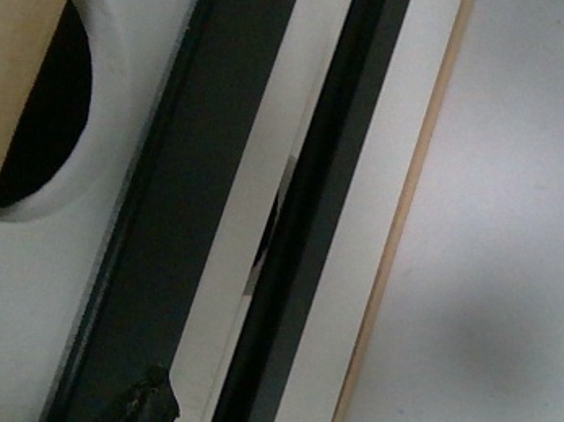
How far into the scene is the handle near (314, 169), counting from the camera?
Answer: Measured from the camera, the handle near (314, 169) is 12.4 cm away.
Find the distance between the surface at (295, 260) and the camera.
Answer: The scene depth at the surface at (295, 260) is 12.1 cm.
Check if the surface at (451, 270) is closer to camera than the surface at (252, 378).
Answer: No.
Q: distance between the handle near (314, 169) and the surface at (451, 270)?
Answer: Measured point to point, the handle near (314, 169) and the surface at (451, 270) are 16.7 cm apart.
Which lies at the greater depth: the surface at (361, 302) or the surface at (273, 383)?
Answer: Between the surface at (361, 302) and the surface at (273, 383), the one lying at greater depth is the surface at (361, 302).
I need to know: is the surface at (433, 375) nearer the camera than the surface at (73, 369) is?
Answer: No.
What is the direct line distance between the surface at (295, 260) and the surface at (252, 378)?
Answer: Measured point to point, the surface at (295, 260) and the surface at (252, 378) are 2.3 cm apart.
